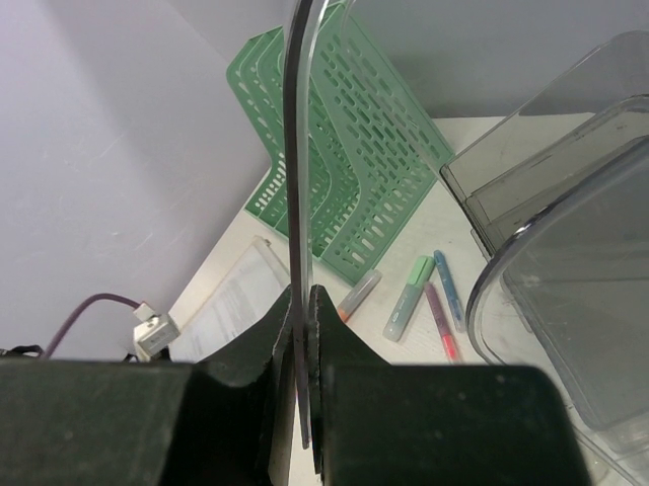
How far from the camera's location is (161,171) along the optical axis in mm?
945

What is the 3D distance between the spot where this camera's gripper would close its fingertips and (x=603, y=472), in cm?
30.4

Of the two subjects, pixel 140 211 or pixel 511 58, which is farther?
pixel 140 211

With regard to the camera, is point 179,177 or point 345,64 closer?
point 345,64

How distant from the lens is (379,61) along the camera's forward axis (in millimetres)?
497

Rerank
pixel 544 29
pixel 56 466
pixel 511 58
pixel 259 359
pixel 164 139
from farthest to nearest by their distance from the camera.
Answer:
pixel 164 139
pixel 511 58
pixel 544 29
pixel 259 359
pixel 56 466

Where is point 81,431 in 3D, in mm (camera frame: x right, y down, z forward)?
(-19, 14, 30)

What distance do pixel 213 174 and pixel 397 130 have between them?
0.609 metres

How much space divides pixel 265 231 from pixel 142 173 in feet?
1.069

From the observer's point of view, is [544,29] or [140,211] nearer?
[544,29]

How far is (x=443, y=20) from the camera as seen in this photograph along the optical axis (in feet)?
1.666

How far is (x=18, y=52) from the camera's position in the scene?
0.752m

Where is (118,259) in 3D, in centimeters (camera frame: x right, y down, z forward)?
(-49.1, 2.5, 93.8)

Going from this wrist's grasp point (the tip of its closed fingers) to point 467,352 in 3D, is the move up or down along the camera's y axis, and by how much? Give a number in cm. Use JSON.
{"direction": "down", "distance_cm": 9.5}

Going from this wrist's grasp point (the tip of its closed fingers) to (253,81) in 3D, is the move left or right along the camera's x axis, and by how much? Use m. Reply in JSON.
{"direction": "left", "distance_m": 0.122}

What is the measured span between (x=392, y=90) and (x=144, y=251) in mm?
726

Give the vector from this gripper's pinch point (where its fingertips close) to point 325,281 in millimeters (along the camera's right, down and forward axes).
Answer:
(7, 37, 500)

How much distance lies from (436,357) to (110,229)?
796mm

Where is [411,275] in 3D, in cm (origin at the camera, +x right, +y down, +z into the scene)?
(11.2, 3.5, 51.7)

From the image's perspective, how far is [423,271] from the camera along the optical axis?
51.0cm

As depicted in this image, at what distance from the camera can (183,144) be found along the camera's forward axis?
956 millimetres

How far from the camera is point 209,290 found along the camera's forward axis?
91.8 centimetres

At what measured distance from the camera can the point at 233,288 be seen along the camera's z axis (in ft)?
2.739

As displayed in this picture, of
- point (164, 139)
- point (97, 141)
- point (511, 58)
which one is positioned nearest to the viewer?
point (511, 58)

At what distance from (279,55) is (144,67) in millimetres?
399

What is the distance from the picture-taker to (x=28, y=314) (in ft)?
2.826

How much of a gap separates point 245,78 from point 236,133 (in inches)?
12.58
